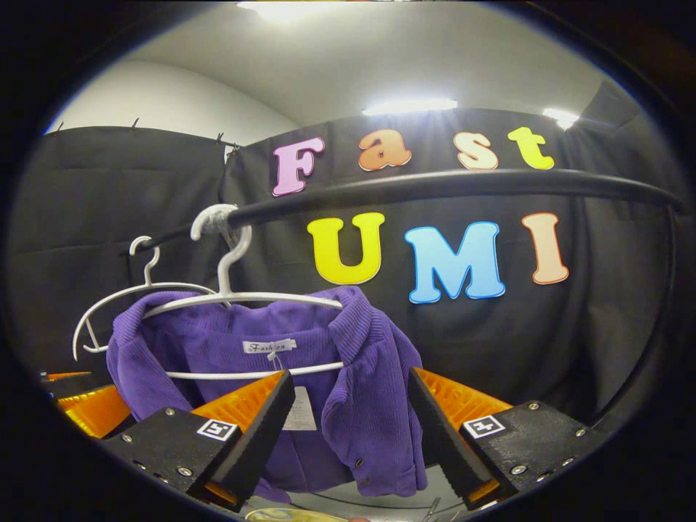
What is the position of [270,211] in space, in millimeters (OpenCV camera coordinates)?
(-58, -42, 162)

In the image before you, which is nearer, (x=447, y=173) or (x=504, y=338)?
(x=447, y=173)

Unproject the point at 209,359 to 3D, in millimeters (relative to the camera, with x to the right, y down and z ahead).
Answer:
(-143, 114, 188)

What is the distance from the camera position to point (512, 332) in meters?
0.735

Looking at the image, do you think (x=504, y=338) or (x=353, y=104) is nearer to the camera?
(x=504, y=338)

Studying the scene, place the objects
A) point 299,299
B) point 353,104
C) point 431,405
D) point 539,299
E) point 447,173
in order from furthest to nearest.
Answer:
point 353,104 → point 539,299 → point 299,299 → point 447,173 → point 431,405

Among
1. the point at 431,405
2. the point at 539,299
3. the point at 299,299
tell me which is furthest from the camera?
the point at 539,299

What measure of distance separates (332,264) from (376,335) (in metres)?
0.795

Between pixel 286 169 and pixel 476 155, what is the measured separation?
95.8cm

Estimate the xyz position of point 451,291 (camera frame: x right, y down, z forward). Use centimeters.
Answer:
(40.0, 13.1, 83.2)

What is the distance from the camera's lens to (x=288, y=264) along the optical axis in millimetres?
1085

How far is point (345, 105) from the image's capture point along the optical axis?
8.471 ft

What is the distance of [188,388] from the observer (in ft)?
0.591

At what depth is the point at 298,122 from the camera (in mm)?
2963

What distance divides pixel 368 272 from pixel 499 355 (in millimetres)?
702

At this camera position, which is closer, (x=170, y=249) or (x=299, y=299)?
(x=299, y=299)

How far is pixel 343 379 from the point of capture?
0.645ft

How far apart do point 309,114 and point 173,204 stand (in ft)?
8.762

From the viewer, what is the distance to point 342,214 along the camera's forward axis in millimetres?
1022

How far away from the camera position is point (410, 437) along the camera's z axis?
0.741 ft

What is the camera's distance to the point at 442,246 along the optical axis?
33.74 inches

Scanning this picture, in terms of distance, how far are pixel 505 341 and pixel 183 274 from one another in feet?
5.547

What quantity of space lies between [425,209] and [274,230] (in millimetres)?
722
